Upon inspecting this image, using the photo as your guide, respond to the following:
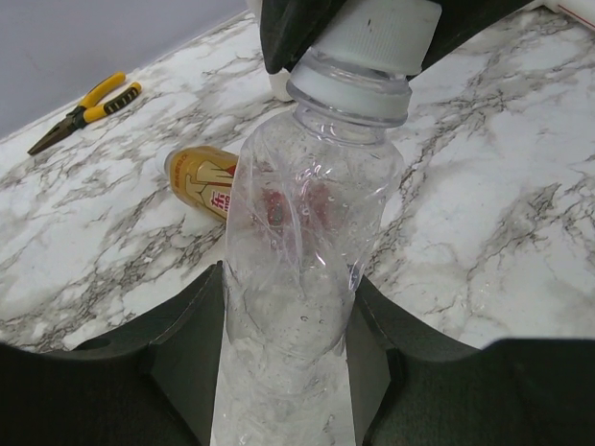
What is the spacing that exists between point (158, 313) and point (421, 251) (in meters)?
0.275

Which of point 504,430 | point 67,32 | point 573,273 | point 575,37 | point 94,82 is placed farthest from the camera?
point 94,82

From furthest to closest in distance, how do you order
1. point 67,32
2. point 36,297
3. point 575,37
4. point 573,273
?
1. point 67,32
2. point 575,37
3. point 36,297
4. point 573,273

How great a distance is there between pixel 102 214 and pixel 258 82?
252mm

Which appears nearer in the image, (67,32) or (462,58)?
(462,58)

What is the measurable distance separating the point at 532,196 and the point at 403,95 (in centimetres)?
31.7

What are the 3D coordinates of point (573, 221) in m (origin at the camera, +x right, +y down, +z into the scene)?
(0.241, -0.002, 0.322)

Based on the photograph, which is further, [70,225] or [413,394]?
[70,225]

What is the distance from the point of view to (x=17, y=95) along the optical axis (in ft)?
1.654

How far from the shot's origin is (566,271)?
299 millimetres

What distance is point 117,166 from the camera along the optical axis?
448 mm

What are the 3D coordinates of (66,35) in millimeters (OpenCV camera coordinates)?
(-303, -246, 495)

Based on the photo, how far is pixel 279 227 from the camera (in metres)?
0.107

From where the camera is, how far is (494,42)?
0.466m

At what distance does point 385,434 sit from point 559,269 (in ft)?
0.987

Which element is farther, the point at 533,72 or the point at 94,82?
the point at 94,82

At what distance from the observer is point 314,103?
90 mm

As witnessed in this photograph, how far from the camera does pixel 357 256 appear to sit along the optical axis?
0.367 ft

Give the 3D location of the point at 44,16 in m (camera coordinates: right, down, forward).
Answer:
(-0.315, -0.257, 0.471)

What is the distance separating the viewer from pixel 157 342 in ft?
0.248

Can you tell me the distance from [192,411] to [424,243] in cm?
27.8

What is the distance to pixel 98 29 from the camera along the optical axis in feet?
1.680

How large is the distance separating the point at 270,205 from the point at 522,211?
311mm
